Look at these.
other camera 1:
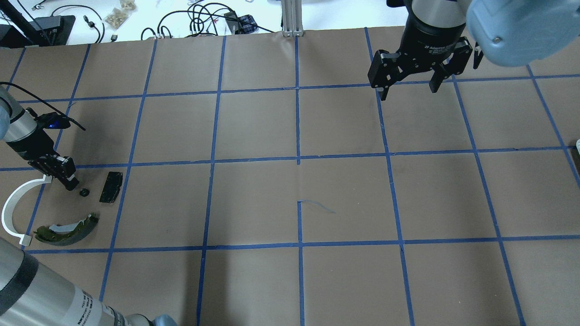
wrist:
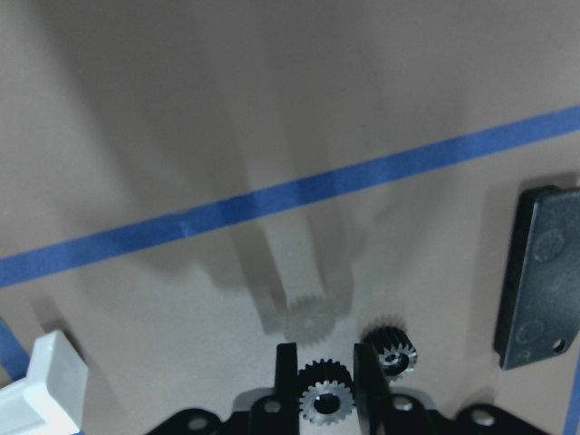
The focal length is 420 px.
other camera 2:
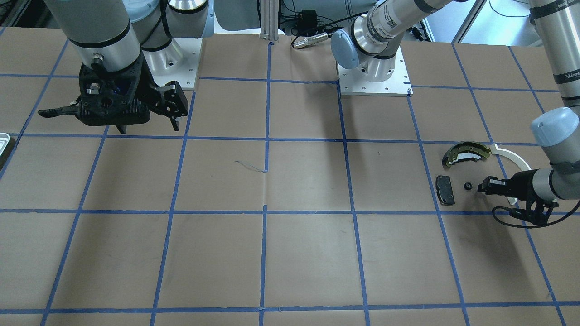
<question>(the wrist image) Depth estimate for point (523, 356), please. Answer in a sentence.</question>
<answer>The depth of point (523, 356) is 19.0cm.</answer>
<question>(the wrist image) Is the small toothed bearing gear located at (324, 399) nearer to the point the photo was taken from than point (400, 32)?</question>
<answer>No.</answer>
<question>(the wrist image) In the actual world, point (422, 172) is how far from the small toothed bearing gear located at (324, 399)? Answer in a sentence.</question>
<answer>Point (422, 172) and the small toothed bearing gear located at (324, 399) are 8.9cm apart.</answer>
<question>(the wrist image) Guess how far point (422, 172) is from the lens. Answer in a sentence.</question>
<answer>The depth at point (422, 172) is 14.7cm.</answer>
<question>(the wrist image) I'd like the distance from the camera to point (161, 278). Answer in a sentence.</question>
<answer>Judging by eye, point (161, 278) is 14.4cm from the camera.</answer>
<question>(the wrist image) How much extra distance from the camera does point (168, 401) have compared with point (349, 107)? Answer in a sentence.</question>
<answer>The range offset of point (168, 401) beyond point (349, 107) is 3.9cm.</answer>
